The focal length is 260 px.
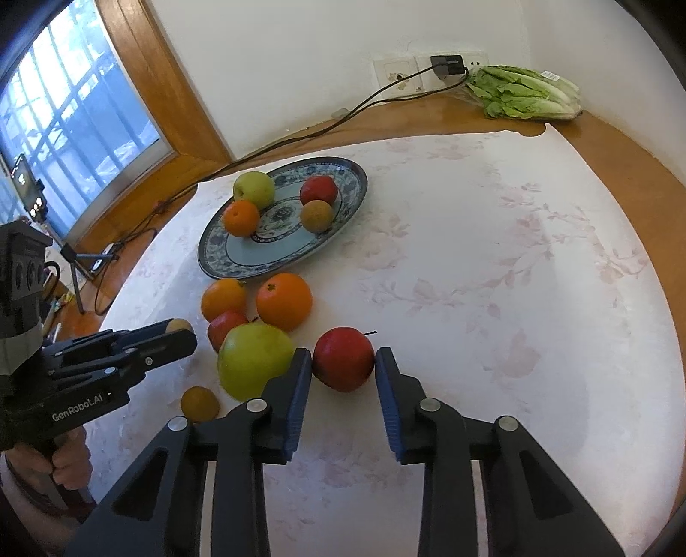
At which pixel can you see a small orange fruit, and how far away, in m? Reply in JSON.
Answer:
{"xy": [200, 402], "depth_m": 0.132}

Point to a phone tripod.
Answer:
[72,257]

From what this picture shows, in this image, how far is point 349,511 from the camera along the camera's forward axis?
9.2 cm

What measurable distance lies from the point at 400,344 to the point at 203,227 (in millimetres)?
289

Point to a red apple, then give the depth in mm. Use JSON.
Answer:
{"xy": [343, 362], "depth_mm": 113}

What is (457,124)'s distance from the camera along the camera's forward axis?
0.297m

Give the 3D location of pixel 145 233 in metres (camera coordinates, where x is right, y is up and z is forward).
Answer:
(-0.417, 0.115, 0.432)

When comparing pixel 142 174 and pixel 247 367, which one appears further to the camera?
pixel 142 174

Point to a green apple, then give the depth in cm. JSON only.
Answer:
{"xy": [252, 357], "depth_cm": 11.8}

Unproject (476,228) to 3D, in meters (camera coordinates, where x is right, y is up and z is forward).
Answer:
(0.095, 0.042, 0.169)

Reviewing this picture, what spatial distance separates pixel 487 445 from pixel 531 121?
0.435m

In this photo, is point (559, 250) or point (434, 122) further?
point (434, 122)

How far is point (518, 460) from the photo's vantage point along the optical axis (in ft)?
0.162

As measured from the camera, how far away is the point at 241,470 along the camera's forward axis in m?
0.051

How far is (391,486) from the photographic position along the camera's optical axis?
0.096 meters

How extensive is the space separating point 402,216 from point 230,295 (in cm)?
14.1

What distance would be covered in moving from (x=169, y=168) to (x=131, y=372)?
1.651ft

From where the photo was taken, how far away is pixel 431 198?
20.3 centimetres

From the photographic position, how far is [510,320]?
124mm

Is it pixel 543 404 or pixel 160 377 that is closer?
pixel 543 404

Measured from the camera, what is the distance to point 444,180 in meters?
0.213
